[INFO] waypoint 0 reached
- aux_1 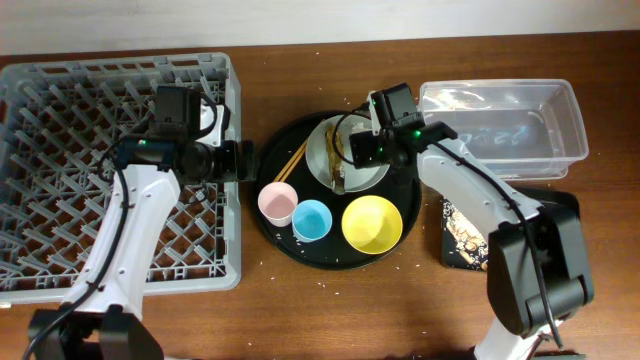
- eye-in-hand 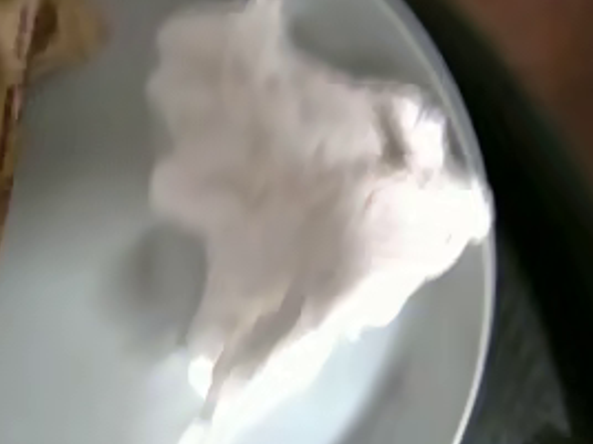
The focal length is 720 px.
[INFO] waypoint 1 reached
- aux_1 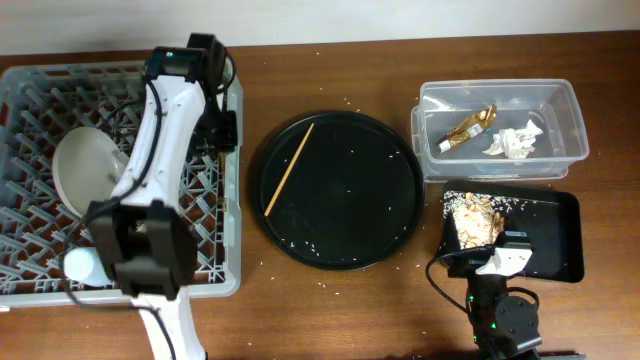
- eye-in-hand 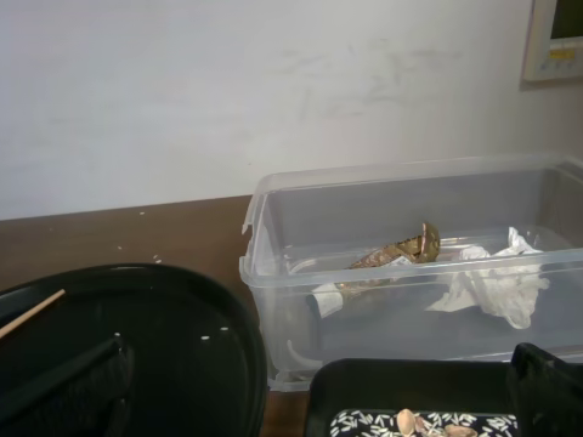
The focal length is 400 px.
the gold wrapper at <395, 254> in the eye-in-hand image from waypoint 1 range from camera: 409 mm.
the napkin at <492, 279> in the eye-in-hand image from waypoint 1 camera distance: 263 mm.
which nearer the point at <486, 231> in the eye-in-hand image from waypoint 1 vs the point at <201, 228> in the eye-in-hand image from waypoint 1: The point at <486, 231> in the eye-in-hand image from waypoint 1.
